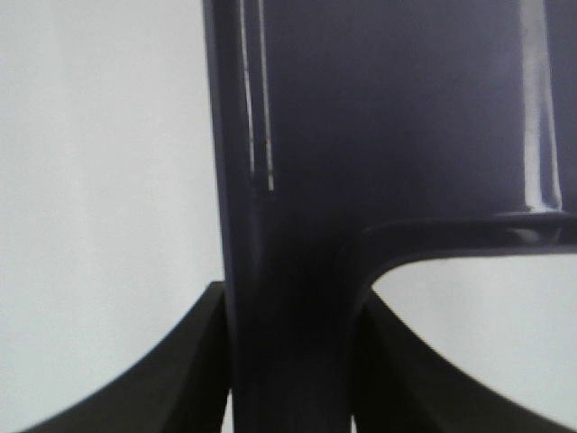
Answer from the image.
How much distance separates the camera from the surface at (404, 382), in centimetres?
~7.3 centimetres.
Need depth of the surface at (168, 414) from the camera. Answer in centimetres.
~6.3 centimetres.
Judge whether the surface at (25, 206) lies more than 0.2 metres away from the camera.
Yes.
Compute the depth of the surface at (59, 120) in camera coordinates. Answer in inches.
~12.4 inches.
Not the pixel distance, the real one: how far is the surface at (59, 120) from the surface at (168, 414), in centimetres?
~30.2 centimetres.
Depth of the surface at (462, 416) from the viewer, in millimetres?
~63 millimetres.
